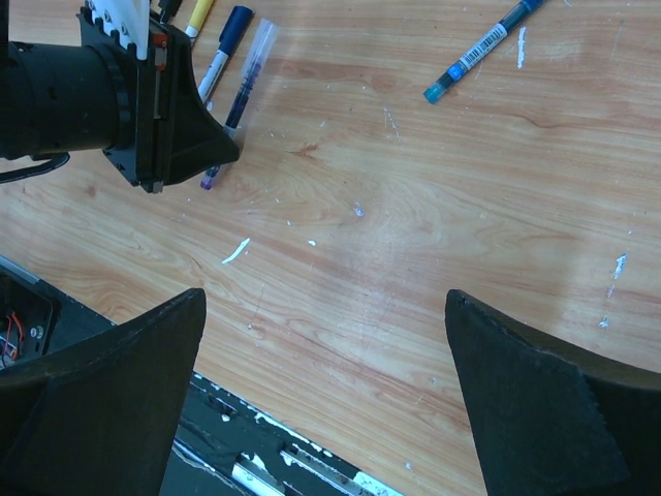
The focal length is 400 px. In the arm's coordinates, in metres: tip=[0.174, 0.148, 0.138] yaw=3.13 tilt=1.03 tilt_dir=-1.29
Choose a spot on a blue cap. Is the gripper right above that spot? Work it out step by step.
Blue cap: at (238, 23)
Spot straight below the gripper: (402, 291)
Gap right in the picture ≈ -0.135 m
Gap up in the picture ≈ 0.223 m
Picture right, in the arm's axes = (cos(yaw), sin(yaw)) = (cos(3.13), sin(3.13)) = (-1.000, 0.012)
Picture up, in the arm's axes = (-sin(yaw), cos(yaw)) = (-0.012, -1.000)
Move = gap right * picture right + gap up * picture up = -0.135 * (-1.000, 0.012) + 0.223 * (-0.012, -1.000) = (0.132, -0.225) m
New position = tip + move = (0.174, 0.148) + (0.132, -0.225) = (0.306, -0.077) m
Length of the move = sqrt(0.132^2 + (-0.225)^2) = 0.261 m
Lined up (within 0.02 m)? 0.261 >= 0.02, so no
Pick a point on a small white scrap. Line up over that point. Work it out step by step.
Small white scrap: at (244, 243)
Spot straight below the gripper: (402, 291)
Gap right in the picture ≈ -0.131 m
Gap up in the picture ≈ 0.037 m
Picture right, in the arm's axes = (cos(yaw), sin(yaw)) = (cos(3.13), sin(3.13)) = (-1.000, 0.012)
Picture up, in the arm's axes = (-sin(yaw), cos(yaw)) = (-0.012, -1.000)
Move = gap right * picture right + gap up * picture up = -0.131 * (-1.000, 0.012) + 0.037 * (-0.012, -1.000) = (0.131, -0.039) m
New position = tip + move = (0.174, 0.148) + (0.131, -0.039) = (0.305, 0.109) m
Length of the move = sqrt(0.131^2 + (-0.039)^2) = 0.137 m
Already lined up (within 0.02 m)? 0.137 >= 0.02, so no
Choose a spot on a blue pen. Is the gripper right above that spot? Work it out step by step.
Blue pen: at (508, 21)
Spot straight below the gripper: (402, 291)
Gap right in the picture ≈ 0.072 m
Gap up in the picture ≈ 0.164 m
Picture right, in the arm's axes = (cos(yaw), sin(yaw)) = (cos(3.13), sin(3.13)) = (-1.000, 0.012)
Picture up, in the arm's axes = (-sin(yaw), cos(yaw)) = (-0.012, -1.000)
Move = gap right * picture right + gap up * picture up = 0.072 * (-1.000, 0.012) + 0.164 * (-0.012, -1.000) = (-0.074, -0.163) m
New position = tip + move = (0.174, 0.148) + (-0.074, -0.163) = (0.100, -0.015) m
Length of the move = sqrt((-0.074)^2 + (-0.163)^2) = 0.179 m
Lined up (within 0.02 m)? 0.179 >= 0.02, so no
